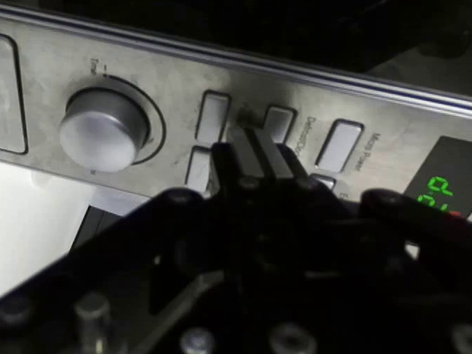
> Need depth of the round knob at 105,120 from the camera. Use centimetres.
Roughly 18 centimetres.
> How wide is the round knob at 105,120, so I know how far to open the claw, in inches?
Probably around 1 inch.
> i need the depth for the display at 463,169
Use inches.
7 inches.
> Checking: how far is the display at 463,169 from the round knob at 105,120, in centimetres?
Roughly 12 centimetres in a straight line.
